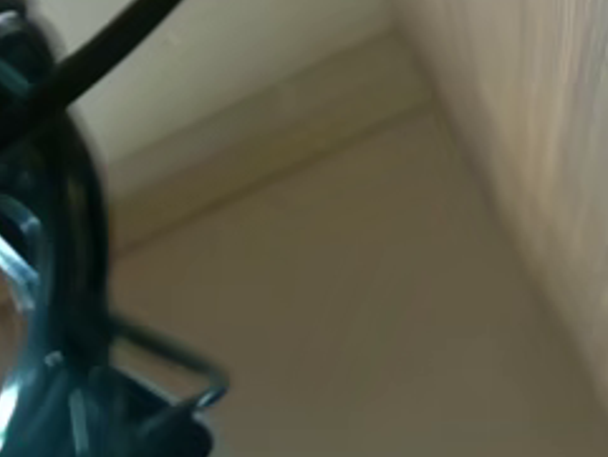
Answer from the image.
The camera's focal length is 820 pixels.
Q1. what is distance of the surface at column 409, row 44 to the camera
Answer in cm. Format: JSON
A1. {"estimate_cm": 94.8}

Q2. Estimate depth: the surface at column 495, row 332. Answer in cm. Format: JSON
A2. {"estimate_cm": 90.9}

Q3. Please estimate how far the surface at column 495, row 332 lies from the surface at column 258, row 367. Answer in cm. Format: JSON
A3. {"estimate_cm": 28.1}

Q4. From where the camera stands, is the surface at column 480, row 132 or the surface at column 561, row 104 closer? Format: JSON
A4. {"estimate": "surface at column 561, row 104"}

